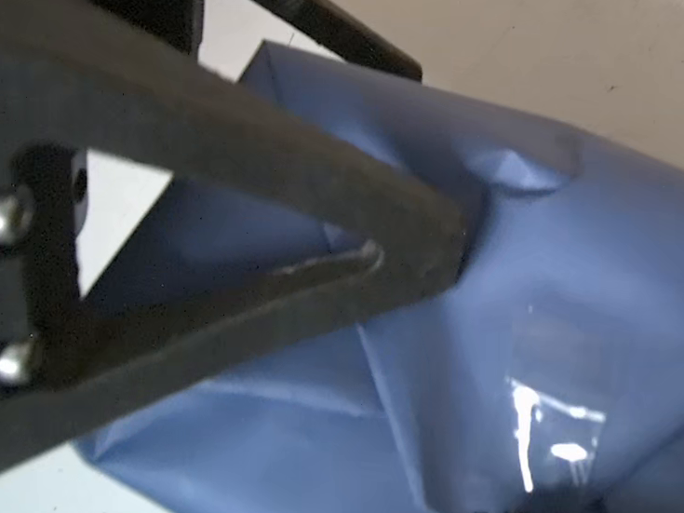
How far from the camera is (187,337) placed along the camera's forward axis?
0.360 ft

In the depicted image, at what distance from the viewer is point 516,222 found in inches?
4.18

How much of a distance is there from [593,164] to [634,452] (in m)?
0.05

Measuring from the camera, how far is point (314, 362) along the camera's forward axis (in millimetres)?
117

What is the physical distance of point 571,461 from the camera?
9.7cm

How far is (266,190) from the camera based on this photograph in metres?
0.10

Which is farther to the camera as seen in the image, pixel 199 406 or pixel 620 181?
pixel 199 406

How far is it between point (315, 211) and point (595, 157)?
0.166 feet

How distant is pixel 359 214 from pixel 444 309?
0.076 feet

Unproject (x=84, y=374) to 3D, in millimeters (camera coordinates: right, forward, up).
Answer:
(-37, 109, -16)

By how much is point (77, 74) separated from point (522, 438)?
80mm

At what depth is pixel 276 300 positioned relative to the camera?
111 millimetres

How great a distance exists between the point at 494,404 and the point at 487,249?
24 millimetres

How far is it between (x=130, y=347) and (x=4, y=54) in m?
0.05

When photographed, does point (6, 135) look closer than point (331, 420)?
Yes

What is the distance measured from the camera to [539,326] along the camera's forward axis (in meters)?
0.10

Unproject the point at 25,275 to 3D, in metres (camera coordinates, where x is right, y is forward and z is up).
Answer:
(-0.041, 0.099, -0.002)

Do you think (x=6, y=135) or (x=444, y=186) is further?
(x=444, y=186)

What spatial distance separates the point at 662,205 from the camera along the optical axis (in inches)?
3.85

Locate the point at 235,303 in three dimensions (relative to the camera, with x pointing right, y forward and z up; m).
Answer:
(-0.016, 0.113, -0.007)

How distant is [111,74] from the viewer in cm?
8.6
